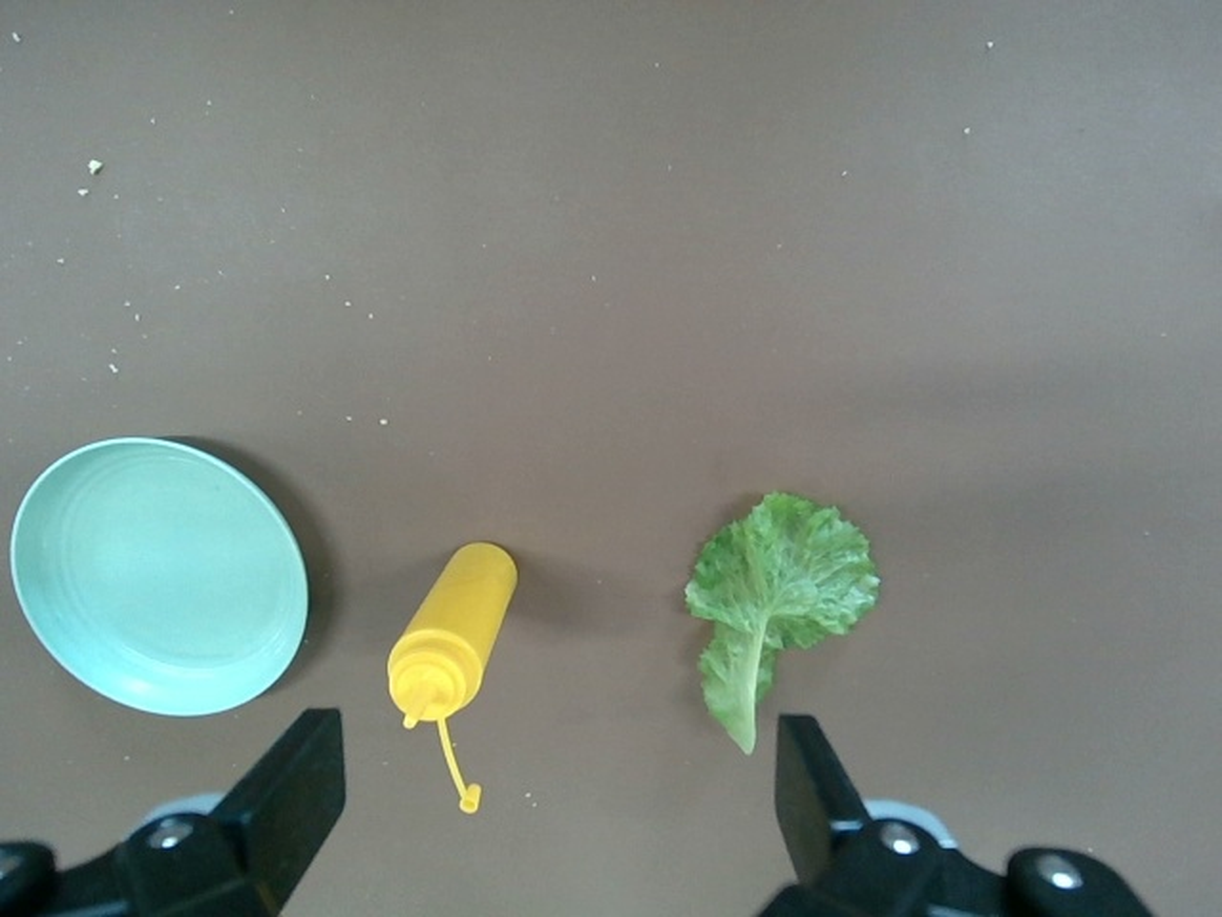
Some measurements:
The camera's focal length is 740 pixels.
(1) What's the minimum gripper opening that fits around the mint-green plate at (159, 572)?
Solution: 0.197 m.
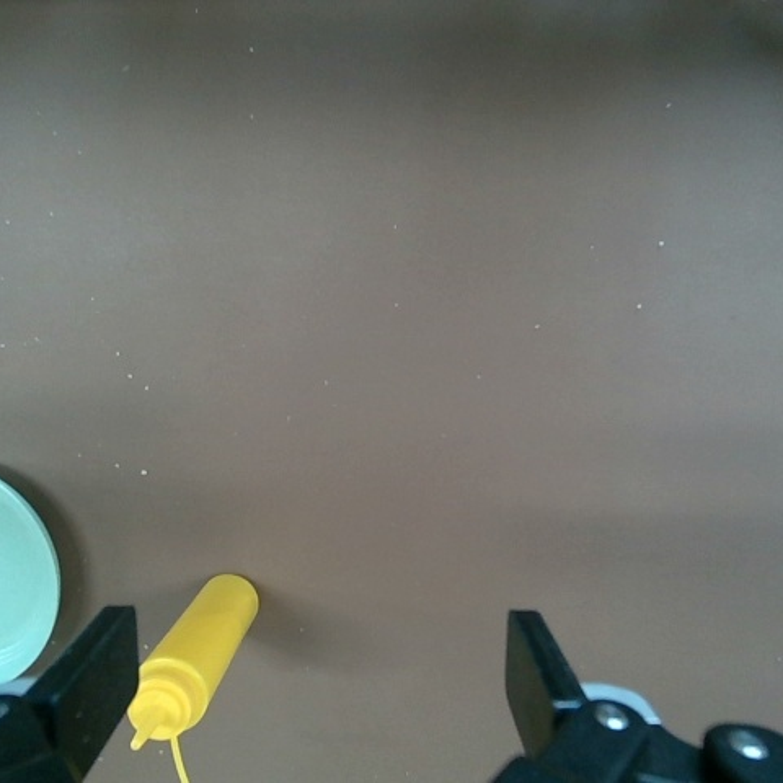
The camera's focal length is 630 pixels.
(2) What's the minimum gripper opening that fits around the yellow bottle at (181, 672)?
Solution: 0.044 m.
